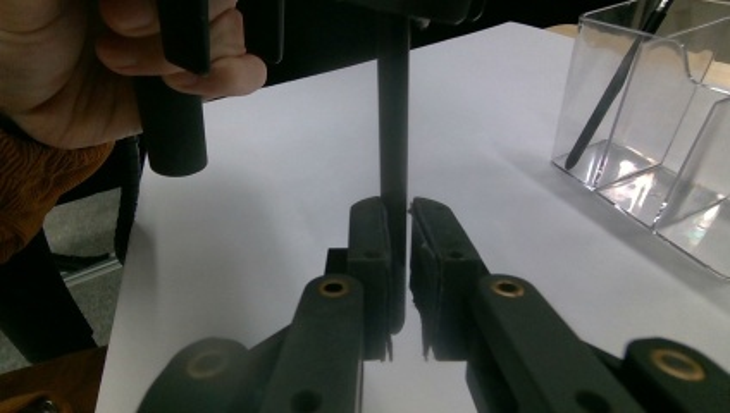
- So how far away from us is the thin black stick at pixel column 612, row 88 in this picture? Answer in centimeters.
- 20.5 centimeters
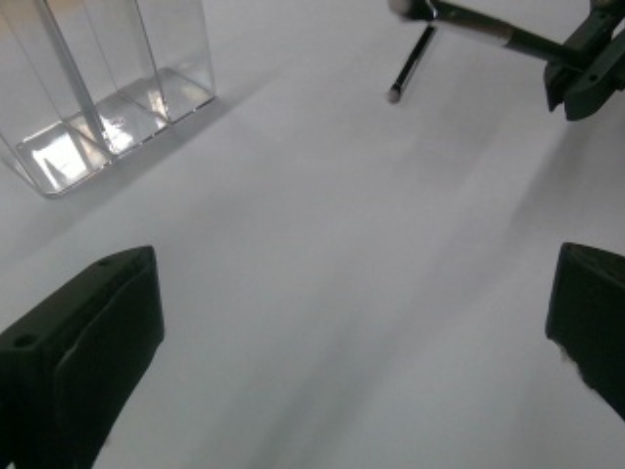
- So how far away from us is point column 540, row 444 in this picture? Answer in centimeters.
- 16.4 centimeters
